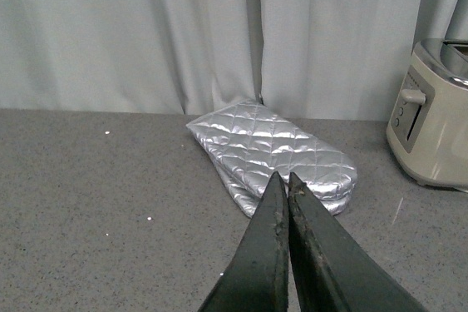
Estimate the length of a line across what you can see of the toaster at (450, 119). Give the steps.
True span ≈ 22.0 cm
Edges: (450, 41), (450, 186)
Apparent span = 186 − 41 = 145 px
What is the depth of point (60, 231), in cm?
42.1
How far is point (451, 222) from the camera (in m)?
0.455
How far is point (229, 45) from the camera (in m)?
0.572
